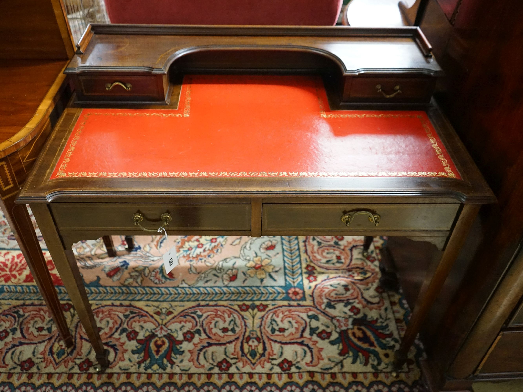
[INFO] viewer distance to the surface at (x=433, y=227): 1.20 m
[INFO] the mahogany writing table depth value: 1.15 m
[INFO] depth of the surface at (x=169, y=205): 1.16 m
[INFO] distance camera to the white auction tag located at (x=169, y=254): 1.25 m
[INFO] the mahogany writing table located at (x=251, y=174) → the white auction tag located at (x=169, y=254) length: 0.25 m
